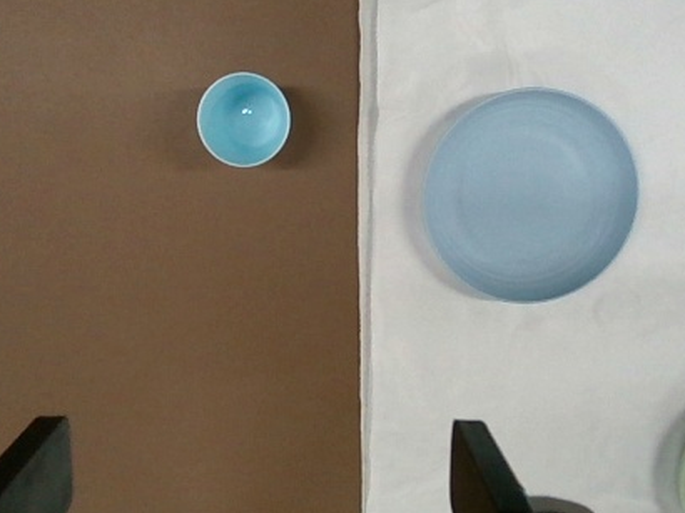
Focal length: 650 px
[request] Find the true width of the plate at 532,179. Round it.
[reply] ~8 inches
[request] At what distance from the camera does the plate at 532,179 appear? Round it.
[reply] ~24 inches
